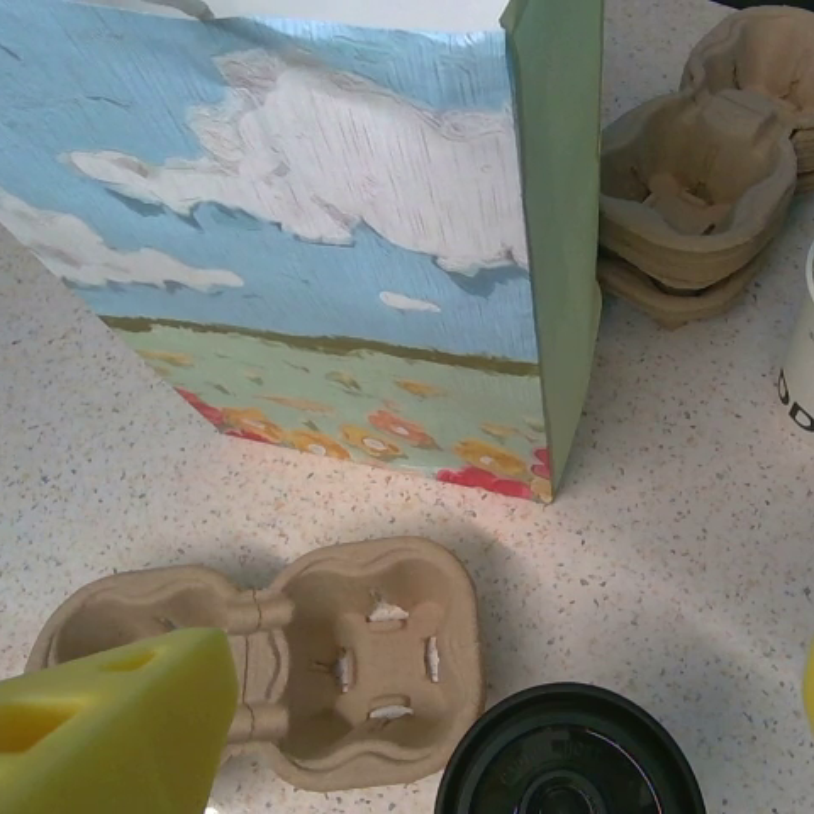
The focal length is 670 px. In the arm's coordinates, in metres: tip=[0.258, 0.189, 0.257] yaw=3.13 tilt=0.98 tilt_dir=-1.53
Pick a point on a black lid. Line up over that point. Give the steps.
Black lid: pixel (570, 757)
Where the gripper would land: (554, 734)
Offset right in the picture ~ 0.006 m
Offset up in the picture ~ -0.007 m
Picture right, in the arm's axes = (cos(yaw), sin(yaw)) = (cos(3.13), sin(3.13)) = (-1.000, 0.012)
Picture up, in the arm's axes = (-sin(yaw), cos(yaw)) = (-0.012, -1.000)
Move = offset right * picture right + offset up * picture up = 0.006 * (-1.000, 0.012) + (-0.007) * (-0.012, -1.000) = (-0.006, 0.007) m
Goal = tip + move = (0.258, 0.189) + (-0.006, 0.007) = (0.252, 0.196) m
Distance to move = sqrt((-0.006)**2 + 0.007**2) = 0.009 m
Lined up before moving (within 0.02 m)? 0.009 < 0.02, so yes
